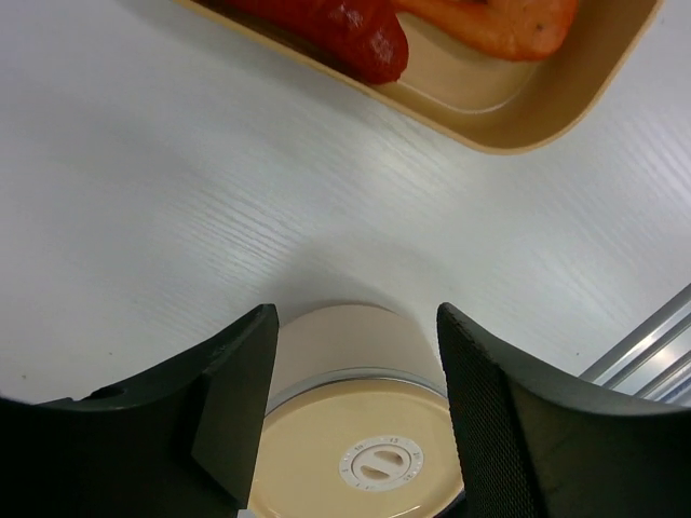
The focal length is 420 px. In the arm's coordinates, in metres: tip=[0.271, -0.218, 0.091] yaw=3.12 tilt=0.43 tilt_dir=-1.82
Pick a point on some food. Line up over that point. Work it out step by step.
Food: at (361, 31)
Spot straight below the gripper: (340, 231)
Gap right in the picture ~ 0.009 m
Gap up in the picture ~ 0.091 m
Picture right, in the arm's axes = (cos(yaw), sin(yaw)) = (cos(3.12), sin(3.12)) = (-1.000, 0.022)
Picture up, in the arm's axes = (-sin(yaw), cos(yaw)) = (-0.022, -1.000)
Move = gap right * picture right + gap up * picture up = 0.009 * (-1.000, 0.022) + 0.091 * (-0.022, -1.000) = (-0.011, -0.091) m
Goal = tip + move = (0.271, -0.218) + (-0.011, -0.091) = (0.260, -0.309) m
Length of the move = sqrt((-0.011)**2 + (-0.091)**2) = 0.092 m
Already lined up (within 0.02 m)? 0.092 >= 0.02, so no
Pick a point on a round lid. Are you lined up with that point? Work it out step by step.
Round lid: at (363, 448)
Spot straight below the gripper: (340, 231)
Gap right in the picture ~ 0.005 m
Gap up in the picture ~ -0.086 m
Picture right, in the arm's axes = (cos(yaw), sin(yaw)) = (cos(3.12), sin(3.12)) = (-1.000, 0.022)
Picture up, in the arm's axes = (-sin(yaw), cos(yaw)) = (-0.022, -1.000)
Move = gap right * picture right + gap up * picture up = 0.005 * (-1.000, 0.022) + (-0.086) * (-0.022, -1.000) = (-0.003, 0.086) m
Goal = tip + move = (0.271, -0.218) + (-0.003, 0.086) = (0.268, -0.132) m
Length of the move = sqrt((-0.003)**2 + 0.086**2) = 0.086 m
Lined up (within 0.02 m)? 0.086 >= 0.02, so no
